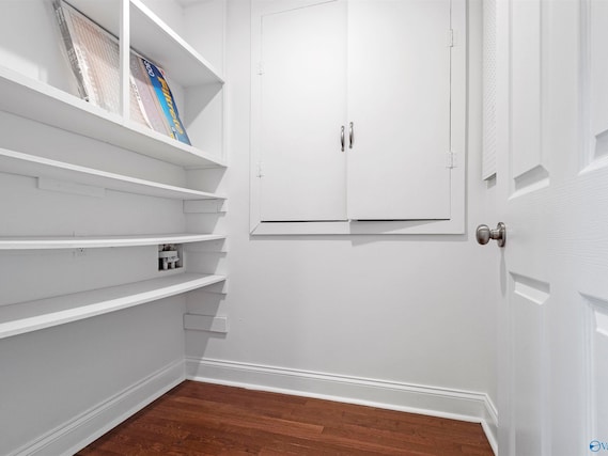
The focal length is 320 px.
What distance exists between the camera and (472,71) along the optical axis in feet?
5.36

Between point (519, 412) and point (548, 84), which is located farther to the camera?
point (519, 412)

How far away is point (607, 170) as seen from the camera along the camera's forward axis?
0.41 meters

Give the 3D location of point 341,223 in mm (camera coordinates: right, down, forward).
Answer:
(205, -24, 1813)

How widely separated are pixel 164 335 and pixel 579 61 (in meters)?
2.07

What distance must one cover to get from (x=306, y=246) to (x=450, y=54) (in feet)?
4.02

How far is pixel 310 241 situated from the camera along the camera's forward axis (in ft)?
6.13

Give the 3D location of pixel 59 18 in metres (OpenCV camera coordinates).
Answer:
(-0.98, -0.84, 1.25)

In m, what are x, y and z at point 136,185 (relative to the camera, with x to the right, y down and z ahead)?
(-0.74, -0.19, 1.38)

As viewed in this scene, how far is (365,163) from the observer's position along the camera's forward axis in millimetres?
1741

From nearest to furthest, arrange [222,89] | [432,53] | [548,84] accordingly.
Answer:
[548,84], [432,53], [222,89]

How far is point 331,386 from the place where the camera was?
1.81 metres

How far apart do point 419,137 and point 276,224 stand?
0.91m

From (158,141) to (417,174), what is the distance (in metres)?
1.27

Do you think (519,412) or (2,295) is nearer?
(519,412)

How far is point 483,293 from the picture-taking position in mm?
1630

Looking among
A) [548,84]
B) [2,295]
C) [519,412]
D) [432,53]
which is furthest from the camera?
[432,53]

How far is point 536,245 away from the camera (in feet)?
2.07

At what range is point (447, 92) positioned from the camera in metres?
1.65

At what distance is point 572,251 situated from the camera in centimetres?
49

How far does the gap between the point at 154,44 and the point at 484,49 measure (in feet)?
5.32

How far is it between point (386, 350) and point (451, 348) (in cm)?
32

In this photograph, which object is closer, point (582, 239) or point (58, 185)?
point (582, 239)
